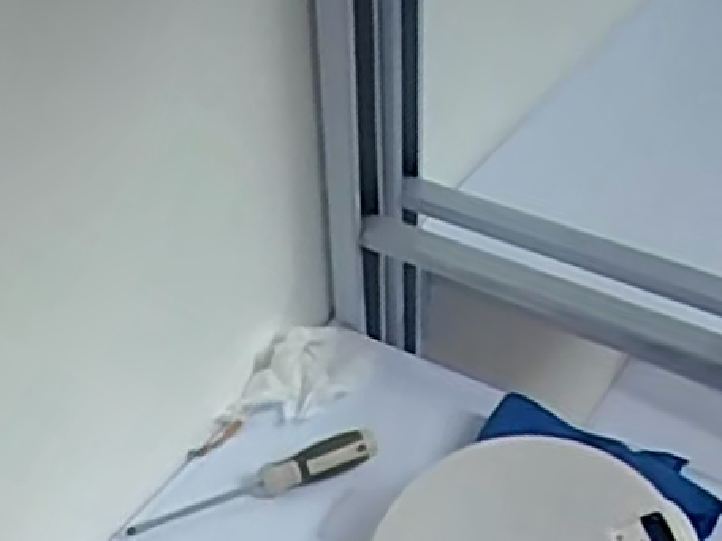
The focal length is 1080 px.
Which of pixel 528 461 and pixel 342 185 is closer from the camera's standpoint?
pixel 528 461

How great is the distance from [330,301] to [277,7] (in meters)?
0.28

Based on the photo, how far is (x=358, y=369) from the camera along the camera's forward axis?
0.90m

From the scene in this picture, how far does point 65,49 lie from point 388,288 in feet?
1.11

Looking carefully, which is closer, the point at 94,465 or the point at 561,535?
the point at 561,535

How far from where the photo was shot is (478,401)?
35.58 inches

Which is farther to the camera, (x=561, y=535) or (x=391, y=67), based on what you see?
(x=391, y=67)

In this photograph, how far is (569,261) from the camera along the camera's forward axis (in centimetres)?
87.8

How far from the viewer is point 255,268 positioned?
37.95 inches

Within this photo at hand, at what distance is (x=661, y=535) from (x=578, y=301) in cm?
22.4

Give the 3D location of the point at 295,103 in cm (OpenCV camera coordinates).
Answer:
(-5.3, -13.6, 88.2)

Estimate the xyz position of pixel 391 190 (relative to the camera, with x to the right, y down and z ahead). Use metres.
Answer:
(0.027, -0.069, 0.942)

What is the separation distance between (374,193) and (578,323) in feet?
0.69

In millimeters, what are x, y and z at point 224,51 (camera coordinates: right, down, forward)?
(-108, -173, 858)

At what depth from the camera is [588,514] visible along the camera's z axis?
2.273 feet

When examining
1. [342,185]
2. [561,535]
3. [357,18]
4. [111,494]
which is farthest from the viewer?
[111,494]

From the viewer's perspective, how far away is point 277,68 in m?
0.86

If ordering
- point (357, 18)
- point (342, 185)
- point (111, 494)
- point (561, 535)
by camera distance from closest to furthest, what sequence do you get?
1. point (561, 535)
2. point (357, 18)
3. point (342, 185)
4. point (111, 494)

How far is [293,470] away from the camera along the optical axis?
2.637 feet

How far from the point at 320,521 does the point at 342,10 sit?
0.38 metres

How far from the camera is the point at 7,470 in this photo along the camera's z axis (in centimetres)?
98.5

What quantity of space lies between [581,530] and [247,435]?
0.29 metres

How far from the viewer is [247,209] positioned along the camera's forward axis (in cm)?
94.6
